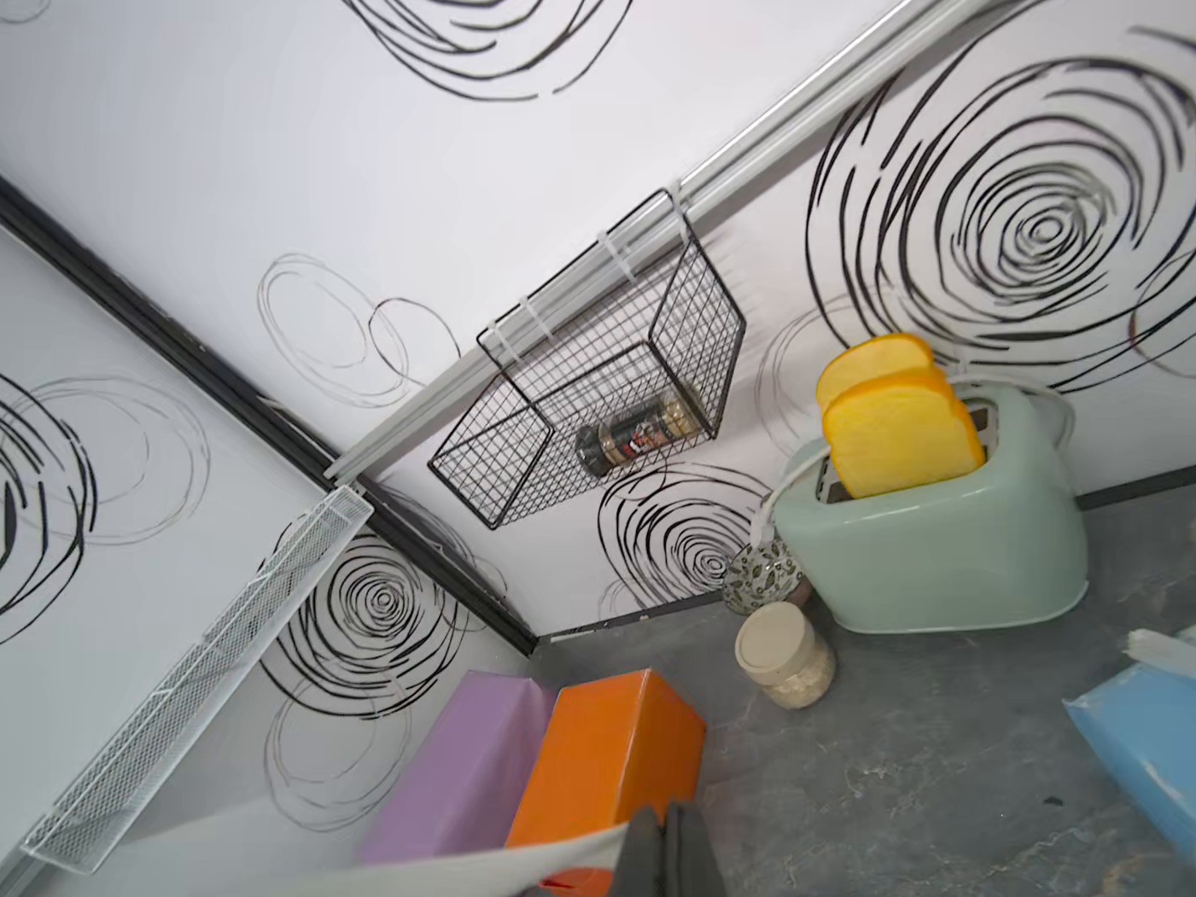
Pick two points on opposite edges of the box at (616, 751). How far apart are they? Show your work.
True size ~ 18.6 cm
Edge pixels: (533, 771), (705, 731)
Size in pixels = sqrt((705 - 533)**2 + (771 - 731)**2) = 177 px
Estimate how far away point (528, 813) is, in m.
0.568
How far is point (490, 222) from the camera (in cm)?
55.0
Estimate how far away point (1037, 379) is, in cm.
51.2
